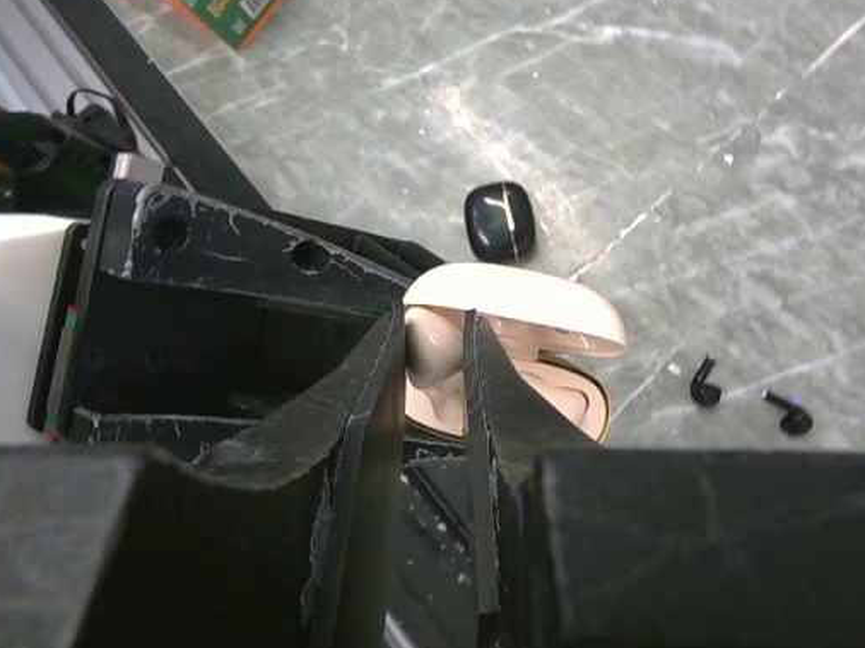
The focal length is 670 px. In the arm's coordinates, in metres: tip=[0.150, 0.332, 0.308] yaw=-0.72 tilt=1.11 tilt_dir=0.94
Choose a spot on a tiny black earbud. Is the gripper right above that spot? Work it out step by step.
Tiny black earbud: pixel (797, 421)
Where the gripper would land: (538, 374)
Gap right in the picture: about 0.153 m
Gap up in the picture: about -0.028 m
Picture right, in the arm's axes = (cos(yaw), sin(yaw)) = (cos(-0.72), sin(-0.72)) = (0.752, -0.659)
Picture up, in the arm's axes = (-sin(yaw), cos(yaw)) = (0.659, 0.752)
Move = gap right * picture right + gap up * picture up = 0.153 * (0.752, -0.659) + (-0.028) * (0.659, 0.752) = (0.097, -0.122) m
Goal = tip + move = (0.150, 0.332) + (0.097, -0.122) = (0.247, 0.210) m
Length of the move = sqrt(0.097^2 + (-0.122)^2) = 0.156 m
Lined up (within 0.02 m)? 0.156 >= 0.02, so no
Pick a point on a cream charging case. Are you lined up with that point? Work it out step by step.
Cream charging case: pixel (546, 317)
Where the gripper would land: (538, 374)
Gap right in the picture: about 0.025 m
Gap up in the picture: about 0.003 m
Picture right, in the arm's axes = (cos(yaw), sin(yaw)) = (cos(-0.72), sin(-0.72)) = (0.752, -0.659)
Picture up, in the arm's axes = (-sin(yaw), cos(yaw)) = (0.659, 0.752)
Move = gap right * picture right + gap up * picture up = 0.025 * (0.752, -0.659) + 0.003 * (0.659, 0.752) = (0.021, -0.014) m
Goal = tip + move = (0.150, 0.332) + (0.021, -0.014) = (0.171, 0.318) m
Length of the move = sqrt(0.021^2 + (-0.014)^2) = 0.025 m
Lined up (within 0.02 m)? 0.025 >= 0.02, so no
